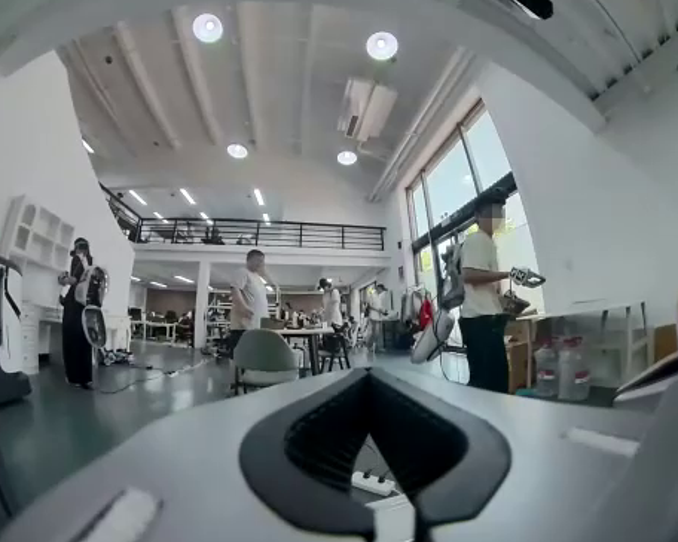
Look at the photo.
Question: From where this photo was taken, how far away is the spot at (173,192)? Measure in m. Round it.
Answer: 7.0

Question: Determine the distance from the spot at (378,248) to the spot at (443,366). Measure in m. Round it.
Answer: 4.6

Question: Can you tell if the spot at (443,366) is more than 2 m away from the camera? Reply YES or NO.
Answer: YES

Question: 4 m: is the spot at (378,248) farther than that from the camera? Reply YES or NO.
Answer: YES

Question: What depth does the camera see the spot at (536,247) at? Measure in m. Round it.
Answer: 2.1

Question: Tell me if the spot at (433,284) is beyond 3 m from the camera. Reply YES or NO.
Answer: YES

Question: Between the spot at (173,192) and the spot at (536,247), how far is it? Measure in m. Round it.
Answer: 10.0

